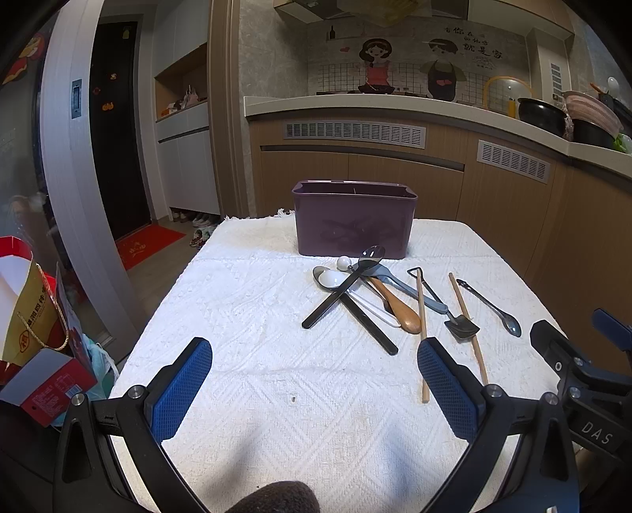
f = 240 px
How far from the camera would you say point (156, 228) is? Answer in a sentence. Point (156, 228) appears at a camera distance of 190.4 centimetres.
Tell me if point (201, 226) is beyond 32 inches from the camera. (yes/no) Yes.
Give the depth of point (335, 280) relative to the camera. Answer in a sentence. From where the picture was taken, point (335, 280) is about 32.5 centimetres away.
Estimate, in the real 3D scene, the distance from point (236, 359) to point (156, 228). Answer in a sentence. A string stretched from point (236, 359) to point (156, 228) would measure 223.3 centimetres.
